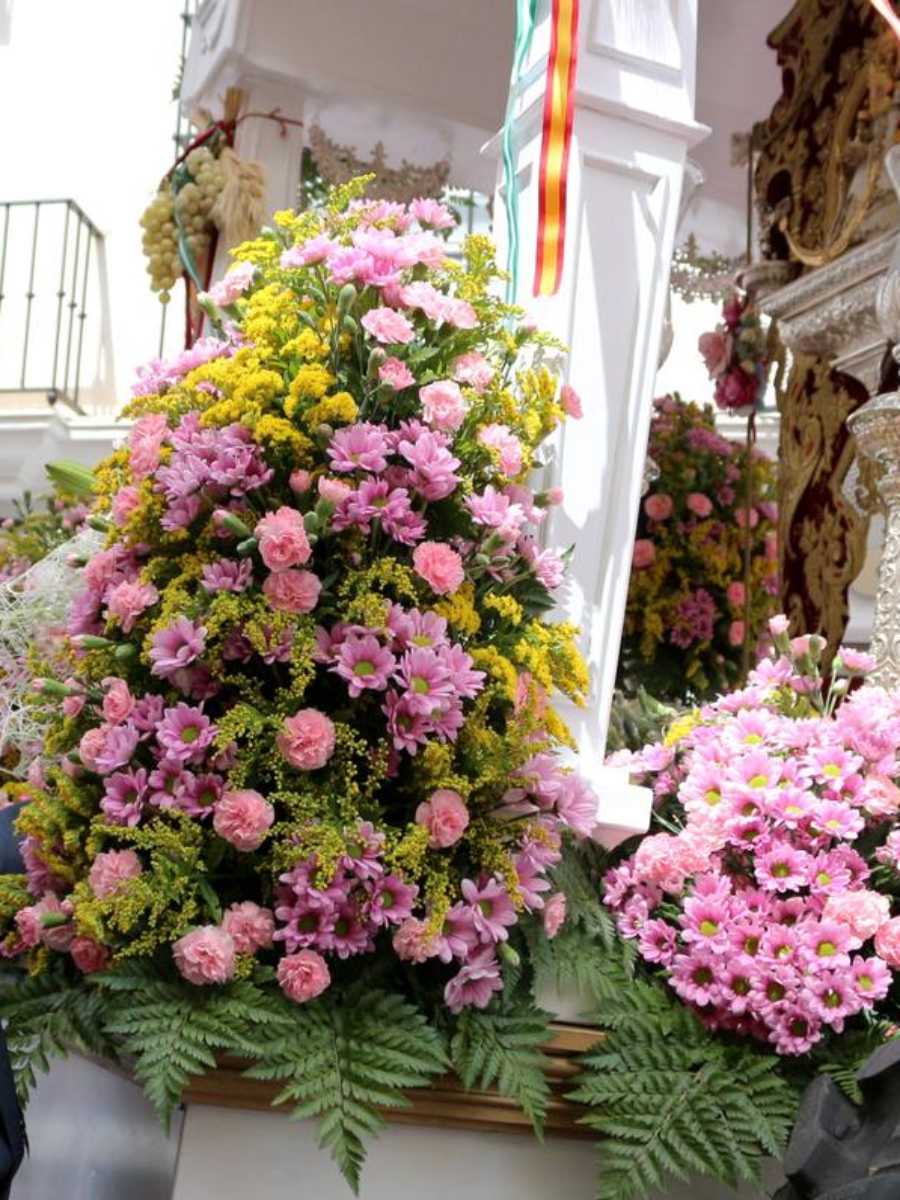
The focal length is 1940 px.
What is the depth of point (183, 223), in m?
4.69
